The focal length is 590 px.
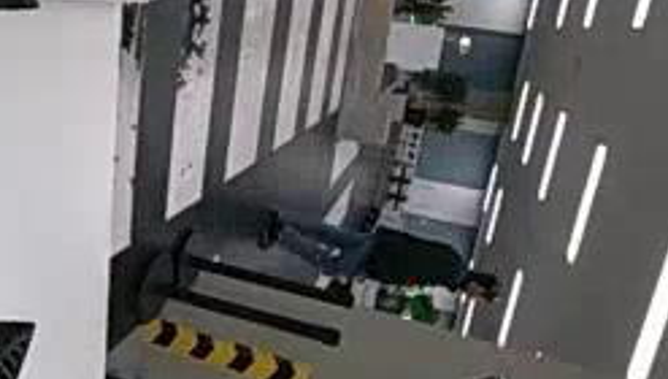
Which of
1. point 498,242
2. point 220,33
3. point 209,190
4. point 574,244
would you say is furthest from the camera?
point 498,242

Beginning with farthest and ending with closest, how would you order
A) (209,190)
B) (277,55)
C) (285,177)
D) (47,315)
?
1. (285,177)
2. (277,55)
3. (209,190)
4. (47,315)

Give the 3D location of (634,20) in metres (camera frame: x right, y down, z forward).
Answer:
(2.897, -1.669, 6.145)

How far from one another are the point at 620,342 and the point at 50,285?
4.84 meters

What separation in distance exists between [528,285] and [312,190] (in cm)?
378.3

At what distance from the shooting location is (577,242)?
6.41 metres

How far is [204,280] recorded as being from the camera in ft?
10.59

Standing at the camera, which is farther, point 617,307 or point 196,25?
point 617,307

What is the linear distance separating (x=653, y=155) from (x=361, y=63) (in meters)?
3.17

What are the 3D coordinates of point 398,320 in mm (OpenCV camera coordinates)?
(326, 693, 3223)

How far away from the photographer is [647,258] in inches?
178.81

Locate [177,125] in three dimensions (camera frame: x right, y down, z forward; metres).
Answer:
(-0.709, -0.286, 2.563)

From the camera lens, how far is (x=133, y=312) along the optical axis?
2.54 m

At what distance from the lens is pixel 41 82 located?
51.8 cm

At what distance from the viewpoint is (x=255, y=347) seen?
8.923ft

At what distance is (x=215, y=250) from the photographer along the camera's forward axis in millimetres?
3446

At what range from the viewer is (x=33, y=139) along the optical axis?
52.5 cm

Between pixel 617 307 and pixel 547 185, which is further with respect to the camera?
pixel 547 185

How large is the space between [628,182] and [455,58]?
32.939ft

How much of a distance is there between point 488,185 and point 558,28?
17.931ft

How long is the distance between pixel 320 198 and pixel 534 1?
990.2 cm

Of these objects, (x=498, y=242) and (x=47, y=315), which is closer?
(x=47, y=315)

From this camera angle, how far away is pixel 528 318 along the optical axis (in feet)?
25.78
